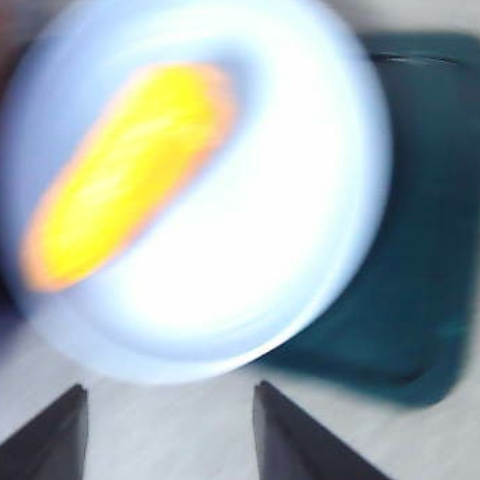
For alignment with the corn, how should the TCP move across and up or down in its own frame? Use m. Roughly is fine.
left: 0.02m, then up: 0.00m
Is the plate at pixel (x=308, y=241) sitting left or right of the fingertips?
right
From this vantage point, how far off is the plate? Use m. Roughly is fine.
about 0.28m
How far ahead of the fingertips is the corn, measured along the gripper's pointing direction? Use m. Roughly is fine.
about 0.17m
